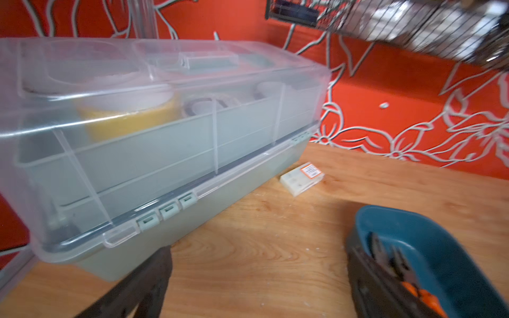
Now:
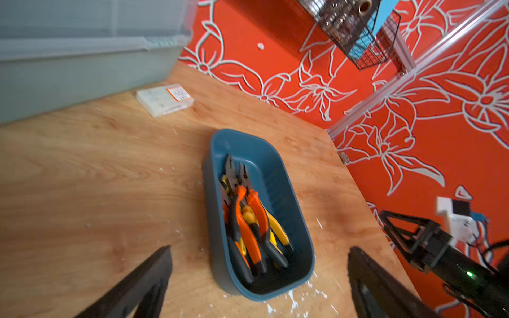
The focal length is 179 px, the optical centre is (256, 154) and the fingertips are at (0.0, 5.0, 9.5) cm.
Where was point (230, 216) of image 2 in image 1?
out of view
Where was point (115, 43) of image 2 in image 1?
[275, 150]
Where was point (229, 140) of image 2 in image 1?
[372, 216]
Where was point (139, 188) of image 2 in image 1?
[293, 269]
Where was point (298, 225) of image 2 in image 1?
out of view
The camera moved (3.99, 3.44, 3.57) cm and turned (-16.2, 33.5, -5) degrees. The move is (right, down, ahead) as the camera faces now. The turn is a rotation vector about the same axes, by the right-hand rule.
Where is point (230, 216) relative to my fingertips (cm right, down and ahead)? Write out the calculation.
Same point in image 1: out of view, so can't triangulate
Depth ≈ 24.8 cm
Right of the camera ≈ -3.7 cm
Down from the camera ≈ 8.2 cm
Offset = (right, down, depth) - fingertips = (-3.7, 8.2, 24.8) - (0.0, 5.0, 9.5) = (-3.7, 3.2, 15.3) cm
Between the fingers? no
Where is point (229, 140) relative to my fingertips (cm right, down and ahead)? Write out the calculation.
Same point in image 1: (372, 216)
Lens distortion: small, but non-square pixels can throw off triangulation
Depth ≈ 34.7 cm
Right of the camera = (x - centre x) × depth / focal length = (229 - 256) × 34.7 / 179 = -5.2 cm
Down from the camera = (y - centre y) × depth / focal length = (140 - 154) × 34.7 / 179 = -2.7 cm
Offset = (right, down, depth) - fingertips = (-5.2, -2.7, 34.7) - (0.0, 5.0, 9.5) = (-5.2, -7.7, 25.2) cm
Between the fingers? no
